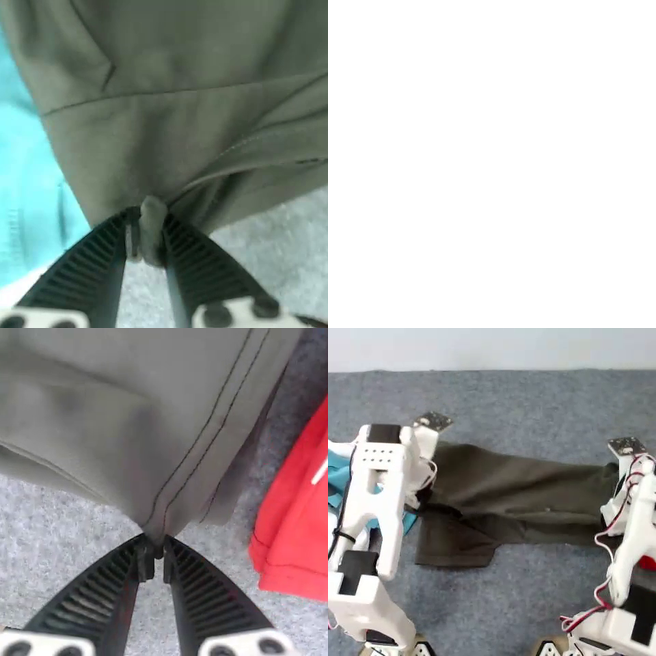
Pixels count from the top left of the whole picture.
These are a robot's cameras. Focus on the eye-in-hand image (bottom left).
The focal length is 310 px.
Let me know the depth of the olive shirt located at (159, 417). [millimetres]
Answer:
141 mm
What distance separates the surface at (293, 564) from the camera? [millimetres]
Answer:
160 mm
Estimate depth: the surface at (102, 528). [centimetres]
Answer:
18.8 cm
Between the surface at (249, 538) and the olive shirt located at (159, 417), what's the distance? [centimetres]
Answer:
9.3 cm
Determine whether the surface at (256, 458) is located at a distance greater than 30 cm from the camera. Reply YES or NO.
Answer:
NO
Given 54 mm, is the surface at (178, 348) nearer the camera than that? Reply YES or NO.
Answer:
NO
